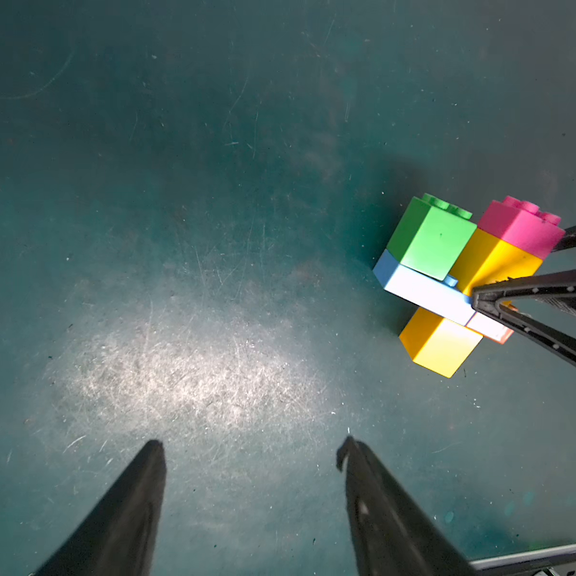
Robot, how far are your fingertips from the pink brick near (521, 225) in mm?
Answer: around 209 mm
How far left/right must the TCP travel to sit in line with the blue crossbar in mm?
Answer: right: 110 mm
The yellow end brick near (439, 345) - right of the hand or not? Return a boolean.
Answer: true
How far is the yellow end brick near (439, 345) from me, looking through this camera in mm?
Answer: around 230 mm
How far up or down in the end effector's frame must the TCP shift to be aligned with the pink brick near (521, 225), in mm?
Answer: up: 27 mm
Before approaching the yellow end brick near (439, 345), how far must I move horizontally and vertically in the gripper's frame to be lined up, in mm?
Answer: right: 131 mm / down: 54 mm
